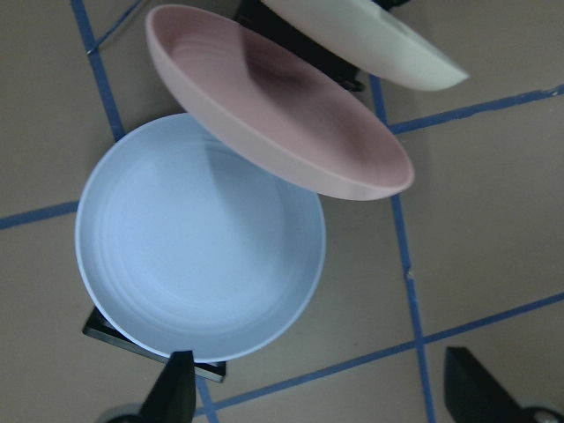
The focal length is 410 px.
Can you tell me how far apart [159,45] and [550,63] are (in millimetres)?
403

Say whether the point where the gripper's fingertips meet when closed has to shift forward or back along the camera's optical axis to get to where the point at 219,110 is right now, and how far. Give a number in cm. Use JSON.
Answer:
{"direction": "forward", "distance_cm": 3.6}

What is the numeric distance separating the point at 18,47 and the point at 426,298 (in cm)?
45.5

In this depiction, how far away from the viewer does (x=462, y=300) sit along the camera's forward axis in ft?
1.513

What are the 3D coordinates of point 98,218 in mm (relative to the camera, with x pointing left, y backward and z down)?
(147, -322, 4)

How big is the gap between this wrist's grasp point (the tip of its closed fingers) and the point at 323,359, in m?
0.303

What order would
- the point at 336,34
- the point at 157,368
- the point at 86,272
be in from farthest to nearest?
the point at 157,368, the point at 86,272, the point at 336,34

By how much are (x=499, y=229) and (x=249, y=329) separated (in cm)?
29.6

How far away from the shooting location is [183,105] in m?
0.210

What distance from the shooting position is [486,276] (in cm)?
46.1

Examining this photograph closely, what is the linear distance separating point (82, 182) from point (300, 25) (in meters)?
0.244

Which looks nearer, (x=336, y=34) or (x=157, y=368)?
(x=336, y=34)

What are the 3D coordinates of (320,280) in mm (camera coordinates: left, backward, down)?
(-37, -424, 70)

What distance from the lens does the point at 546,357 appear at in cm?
50.3

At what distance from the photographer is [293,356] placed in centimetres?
43.6

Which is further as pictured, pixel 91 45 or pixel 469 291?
pixel 469 291

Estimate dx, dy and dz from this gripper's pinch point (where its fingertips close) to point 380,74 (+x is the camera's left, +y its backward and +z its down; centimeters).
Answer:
(-4.2, -7.2, -13.6)

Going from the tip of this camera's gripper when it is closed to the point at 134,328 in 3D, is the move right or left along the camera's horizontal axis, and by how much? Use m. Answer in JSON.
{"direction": "left", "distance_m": 0.133}

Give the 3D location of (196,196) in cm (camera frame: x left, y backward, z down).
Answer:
(7.8, -36.3, -1.5)

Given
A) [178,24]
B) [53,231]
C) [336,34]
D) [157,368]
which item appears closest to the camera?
[336,34]

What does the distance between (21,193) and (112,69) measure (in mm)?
133

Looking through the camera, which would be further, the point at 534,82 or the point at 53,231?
the point at 534,82

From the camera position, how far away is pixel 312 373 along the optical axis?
445mm

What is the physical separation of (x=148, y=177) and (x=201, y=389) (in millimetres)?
229

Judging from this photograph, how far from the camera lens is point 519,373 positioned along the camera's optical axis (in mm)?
500

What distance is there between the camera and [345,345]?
0.445 m

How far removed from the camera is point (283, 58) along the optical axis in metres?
0.333
